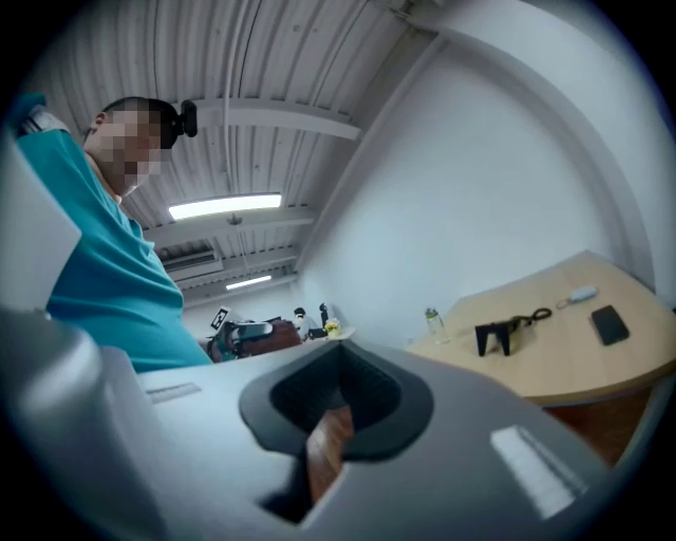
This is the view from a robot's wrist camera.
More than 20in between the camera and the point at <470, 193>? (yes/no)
Yes

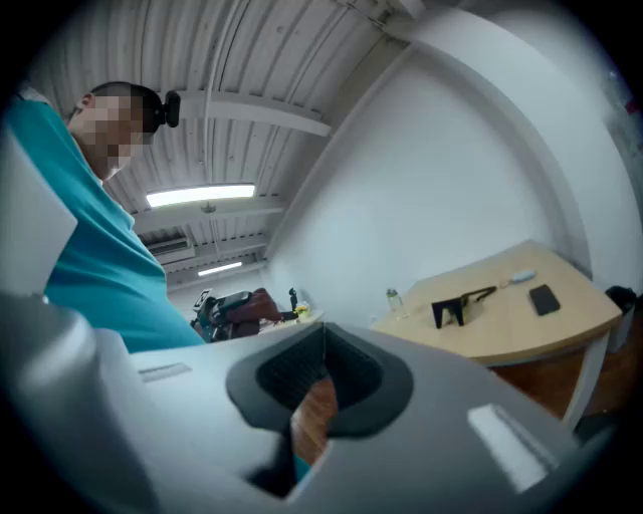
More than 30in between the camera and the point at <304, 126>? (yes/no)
Yes

